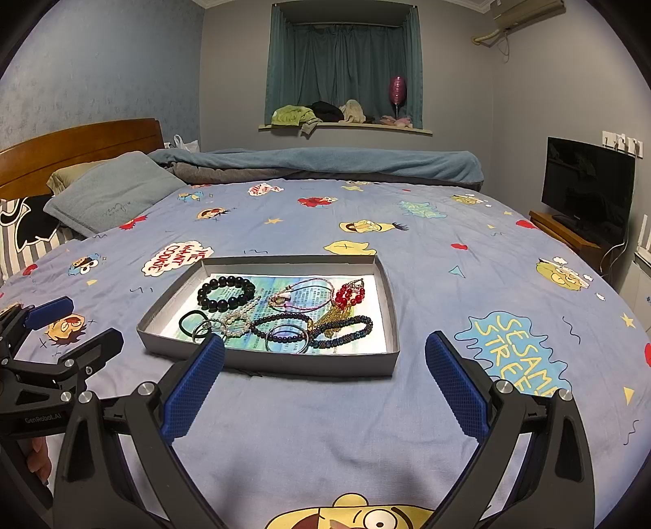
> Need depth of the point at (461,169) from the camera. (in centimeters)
101.7 centimeters.
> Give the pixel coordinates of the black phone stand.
I can't see the black phone stand here.
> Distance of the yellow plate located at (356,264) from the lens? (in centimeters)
I don't see the yellow plate anywhere in the frame.
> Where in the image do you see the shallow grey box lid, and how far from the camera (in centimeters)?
(326,364), 21.5 centimeters
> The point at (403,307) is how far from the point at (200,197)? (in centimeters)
roughly 93.2 centimeters
